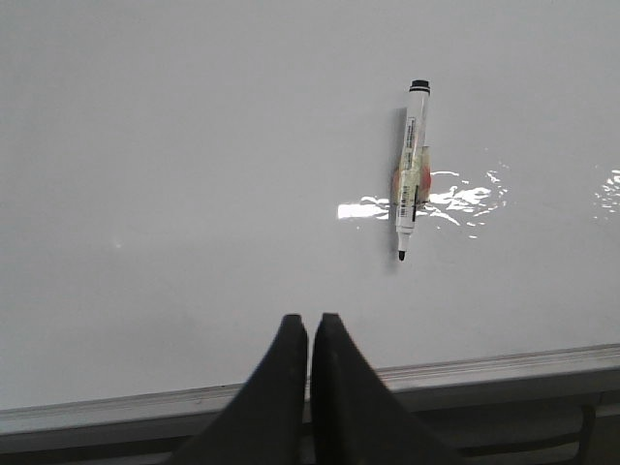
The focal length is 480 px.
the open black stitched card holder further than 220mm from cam Can't see any open black stitched card holder.
Does the surface at <361, 396> or the surface at <357, 47> sit farther from the camera? surface at <357, 47>
Distance from camera to the marker: does it exceed 550mm? No.
